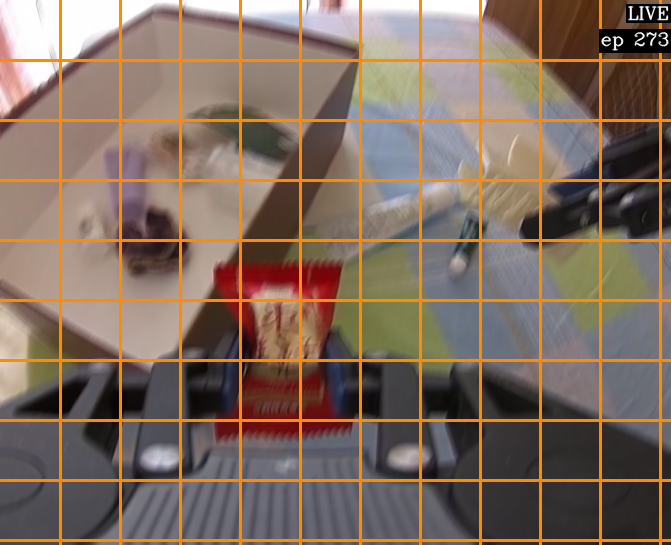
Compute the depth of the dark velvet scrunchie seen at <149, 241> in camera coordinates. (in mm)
313 millimetres
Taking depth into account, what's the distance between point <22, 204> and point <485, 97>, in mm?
605 millimetres
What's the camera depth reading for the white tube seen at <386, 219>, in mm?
386 millimetres
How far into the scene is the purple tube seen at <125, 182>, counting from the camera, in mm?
345 millimetres
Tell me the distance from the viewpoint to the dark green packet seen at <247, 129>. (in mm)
404 millimetres
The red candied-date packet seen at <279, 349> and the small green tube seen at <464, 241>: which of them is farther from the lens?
the small green tube
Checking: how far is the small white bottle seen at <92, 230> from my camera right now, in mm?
316 millimetres
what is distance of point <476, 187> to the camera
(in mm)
217 millimetres
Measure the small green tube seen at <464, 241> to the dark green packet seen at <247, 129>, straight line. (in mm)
243 millimetres
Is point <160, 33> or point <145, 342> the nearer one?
point <145, 342>
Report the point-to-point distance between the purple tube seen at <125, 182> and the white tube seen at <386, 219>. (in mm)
244 millimetres
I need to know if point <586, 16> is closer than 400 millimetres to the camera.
no
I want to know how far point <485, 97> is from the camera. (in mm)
557 millimetres
